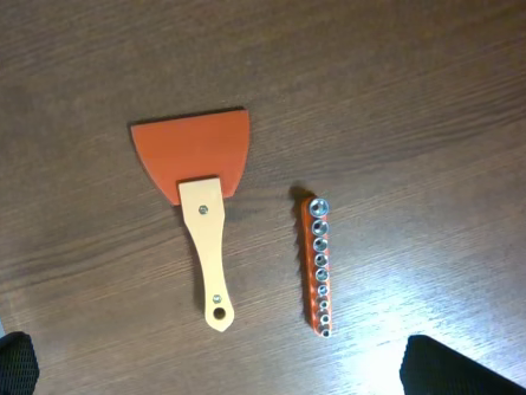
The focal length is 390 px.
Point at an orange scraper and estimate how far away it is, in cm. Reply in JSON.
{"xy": [193, 147], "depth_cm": 31.9}
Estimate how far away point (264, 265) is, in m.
0.338
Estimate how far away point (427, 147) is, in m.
0.333
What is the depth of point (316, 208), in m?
0.320
